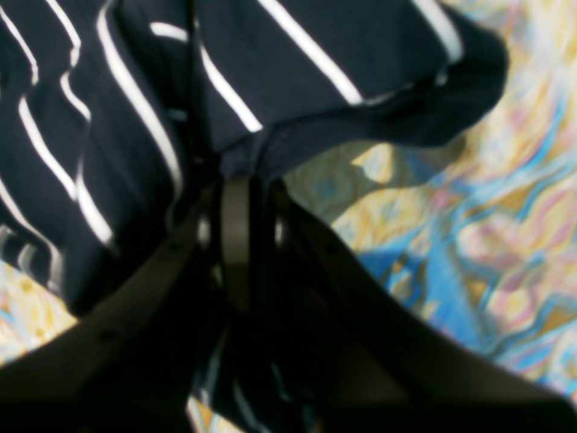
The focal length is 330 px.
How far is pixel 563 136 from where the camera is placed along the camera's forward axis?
20.3 centimetres

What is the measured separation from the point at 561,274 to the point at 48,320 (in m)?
0.324

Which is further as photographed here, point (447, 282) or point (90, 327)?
point (447, 282)

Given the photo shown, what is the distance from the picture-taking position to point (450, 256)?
207 millimetres

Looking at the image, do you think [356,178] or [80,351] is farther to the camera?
[356,178]

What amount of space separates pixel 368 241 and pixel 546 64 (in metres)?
0.139

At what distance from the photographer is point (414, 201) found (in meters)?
0.205

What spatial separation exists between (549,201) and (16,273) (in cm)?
33.8

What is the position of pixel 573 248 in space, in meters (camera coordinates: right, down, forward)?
(0.163, 0.018, 0.207)

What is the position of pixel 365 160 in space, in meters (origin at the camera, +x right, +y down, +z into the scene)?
(0.045, -0.033, 0.204)

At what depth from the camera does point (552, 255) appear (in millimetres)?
207

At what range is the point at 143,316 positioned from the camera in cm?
5.9

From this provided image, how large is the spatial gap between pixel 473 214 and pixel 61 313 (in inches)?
10.64

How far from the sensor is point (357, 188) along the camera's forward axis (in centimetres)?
20.5

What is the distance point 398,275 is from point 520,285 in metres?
0.069

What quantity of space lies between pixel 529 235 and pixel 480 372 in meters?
0.189

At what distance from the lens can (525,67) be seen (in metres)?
0.200

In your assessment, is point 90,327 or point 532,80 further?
point 532,80

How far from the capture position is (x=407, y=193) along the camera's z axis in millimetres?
205

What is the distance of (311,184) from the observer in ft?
0.672

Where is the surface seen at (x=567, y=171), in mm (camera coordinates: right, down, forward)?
(157, -26, 204)
